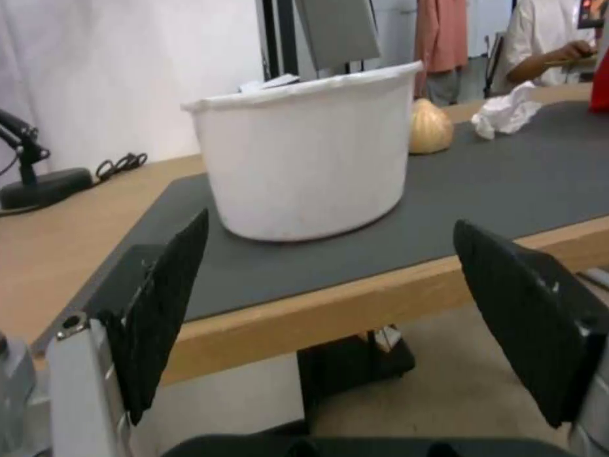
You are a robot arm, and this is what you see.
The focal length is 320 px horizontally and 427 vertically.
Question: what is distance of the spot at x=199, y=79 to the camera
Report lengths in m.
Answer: From the viewpoint of this photo, the spot at x=199, y=79 is 0.806 metres away.

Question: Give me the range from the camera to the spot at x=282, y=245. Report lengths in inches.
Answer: The spot at x=282, y=245 sits 10.5 inches from the camera.

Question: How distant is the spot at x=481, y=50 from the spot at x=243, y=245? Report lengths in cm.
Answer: Measured point to point, the spot at x=243, y=245 and the spot at x=481, y=50 are 344.6 centimetres apart.

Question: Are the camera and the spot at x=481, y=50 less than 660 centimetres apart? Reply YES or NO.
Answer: YES

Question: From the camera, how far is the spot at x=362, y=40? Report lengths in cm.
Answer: The spot at x=362, y=40 has a depth from the camera of 176.2 centimetres.

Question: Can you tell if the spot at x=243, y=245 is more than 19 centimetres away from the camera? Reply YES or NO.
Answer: YES

